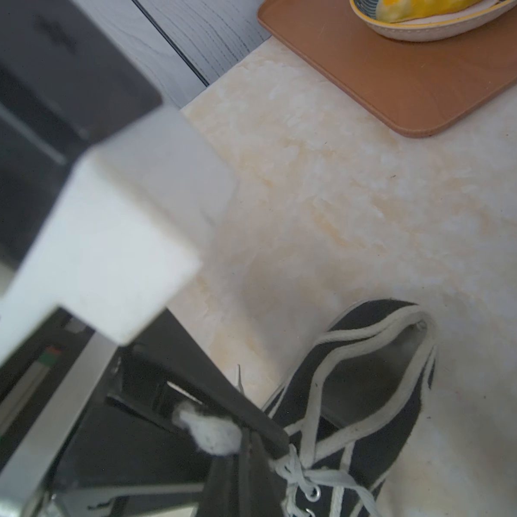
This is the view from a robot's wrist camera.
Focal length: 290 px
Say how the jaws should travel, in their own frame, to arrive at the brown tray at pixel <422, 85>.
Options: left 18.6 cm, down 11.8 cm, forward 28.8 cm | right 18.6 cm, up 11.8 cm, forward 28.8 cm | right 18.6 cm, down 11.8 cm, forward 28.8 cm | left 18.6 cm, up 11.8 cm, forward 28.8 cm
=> right 18.6 cm, up 11.8 cm, forward 28.8 cm
